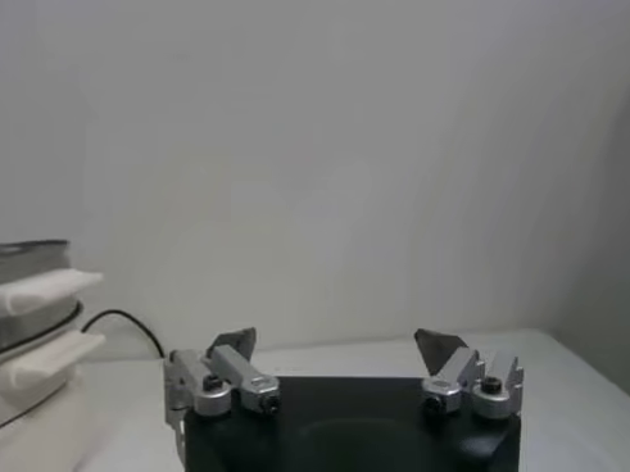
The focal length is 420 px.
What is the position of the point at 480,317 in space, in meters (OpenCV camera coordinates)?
(0.250, 0.123, 0.631)

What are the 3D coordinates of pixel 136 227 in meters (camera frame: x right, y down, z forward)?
(-0.264, -0.012, 0.622)

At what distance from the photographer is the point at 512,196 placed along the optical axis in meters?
0.60

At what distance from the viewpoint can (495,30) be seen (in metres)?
0.57

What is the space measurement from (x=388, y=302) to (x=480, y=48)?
38.1 centimetres

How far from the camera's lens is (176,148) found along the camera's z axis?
2.005ft

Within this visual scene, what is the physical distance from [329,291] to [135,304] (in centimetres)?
29.4

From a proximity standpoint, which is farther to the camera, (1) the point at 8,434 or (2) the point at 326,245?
(2) the point at 326,245

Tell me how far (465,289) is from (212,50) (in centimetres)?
50.1

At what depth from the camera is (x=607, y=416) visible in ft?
1.32

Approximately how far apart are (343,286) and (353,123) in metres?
0.24

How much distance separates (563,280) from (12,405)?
67.8 cm

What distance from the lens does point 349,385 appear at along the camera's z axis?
0.518 feet

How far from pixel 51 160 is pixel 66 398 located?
387mm

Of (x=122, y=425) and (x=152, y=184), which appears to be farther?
(x=152, y=184)

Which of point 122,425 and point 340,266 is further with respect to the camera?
point 340,266

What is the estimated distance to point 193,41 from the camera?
588mm

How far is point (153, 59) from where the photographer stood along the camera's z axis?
591mm

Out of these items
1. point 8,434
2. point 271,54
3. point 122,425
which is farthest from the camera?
point 271,54

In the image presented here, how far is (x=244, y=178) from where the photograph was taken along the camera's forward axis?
0.61m

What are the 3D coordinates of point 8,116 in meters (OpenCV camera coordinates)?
(-0.450, -0.176, 0.615)

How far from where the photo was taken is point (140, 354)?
648 millimetres

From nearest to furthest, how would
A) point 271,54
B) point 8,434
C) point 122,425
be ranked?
point 8,434 → point 122,425 → point 271,54
